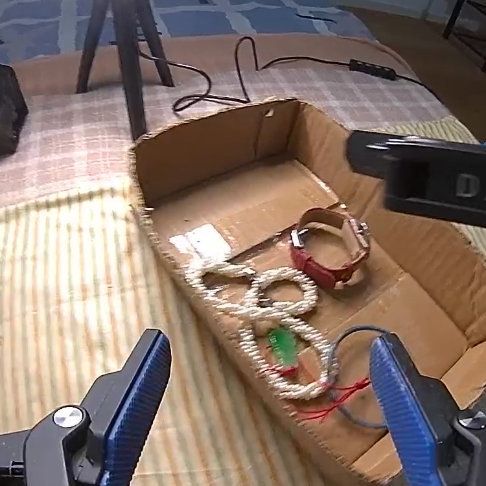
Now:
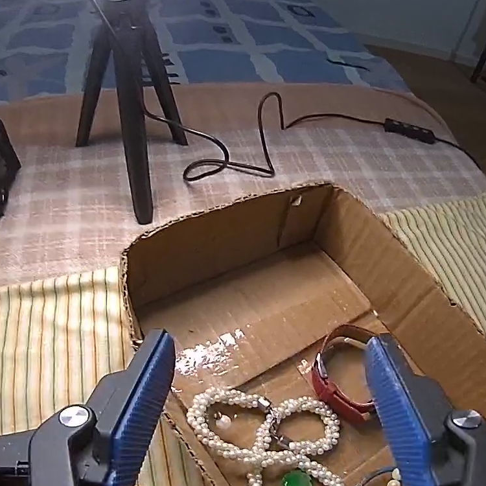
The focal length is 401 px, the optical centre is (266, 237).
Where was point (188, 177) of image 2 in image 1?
[177, 108]
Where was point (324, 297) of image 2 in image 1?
[297, 194]
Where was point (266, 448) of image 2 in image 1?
[254, 305]
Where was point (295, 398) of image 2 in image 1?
[276, 268]
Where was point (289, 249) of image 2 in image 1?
[265, 158]
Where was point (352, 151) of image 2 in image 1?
[319, 85]
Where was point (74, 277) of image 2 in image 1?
[84, 188]
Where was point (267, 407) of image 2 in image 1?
[253, 275]
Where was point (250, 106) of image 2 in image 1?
[227, 53]
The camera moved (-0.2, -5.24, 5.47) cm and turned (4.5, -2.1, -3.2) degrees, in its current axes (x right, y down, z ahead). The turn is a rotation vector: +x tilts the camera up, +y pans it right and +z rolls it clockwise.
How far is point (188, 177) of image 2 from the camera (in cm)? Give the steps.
In image 1: (177, 108)
Lens distortion: too large to triangulate
Estimated depth: about 35.7 cm
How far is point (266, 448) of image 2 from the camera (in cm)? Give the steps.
In image 1: (254, 305)
Lens distortion: too large to triangulate
Estimated depth: about 20.3 cm
